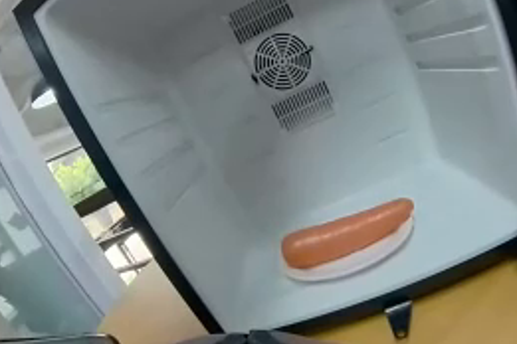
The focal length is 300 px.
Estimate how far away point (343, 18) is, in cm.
38.6
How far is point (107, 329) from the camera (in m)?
0.578
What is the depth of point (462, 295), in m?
0.281
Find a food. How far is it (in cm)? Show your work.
Position in the image: (310, 248)
Edge pixels: (284, 255), (411, 215)
Apparent span = √((411 − 284)² + (255 − 215)²) = 133 px
True span ≈ 16.4 cm
Depth = focal length × true span ÷ apparent span = 300 × 16.4 ÷ 133 = 37.0 cm
